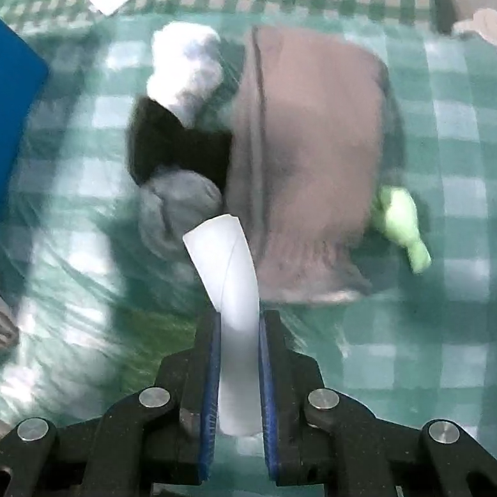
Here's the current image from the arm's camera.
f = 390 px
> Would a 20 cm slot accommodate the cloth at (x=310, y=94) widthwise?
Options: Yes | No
Yes
